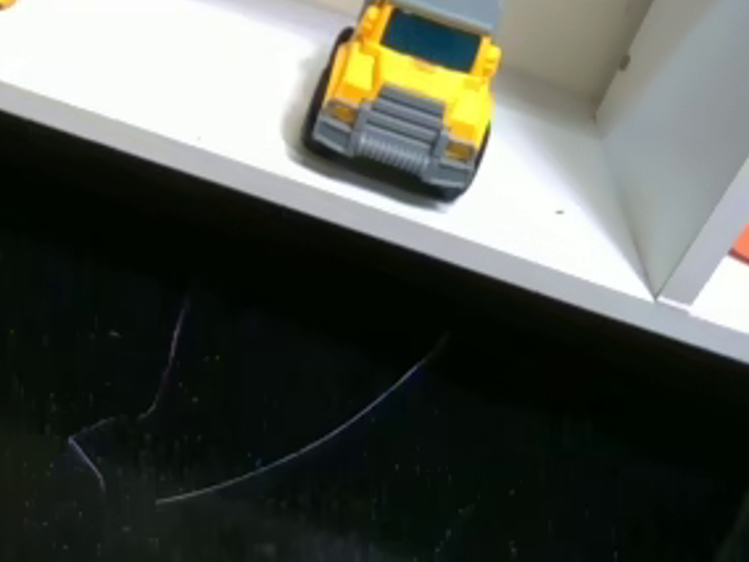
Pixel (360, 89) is 1.4 in above the shelf.
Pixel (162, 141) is 0.0 in above the shelf.
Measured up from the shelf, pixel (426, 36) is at 2.2 in.
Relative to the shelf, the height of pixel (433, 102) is 1.6 in.
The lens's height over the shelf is 5.8 in.
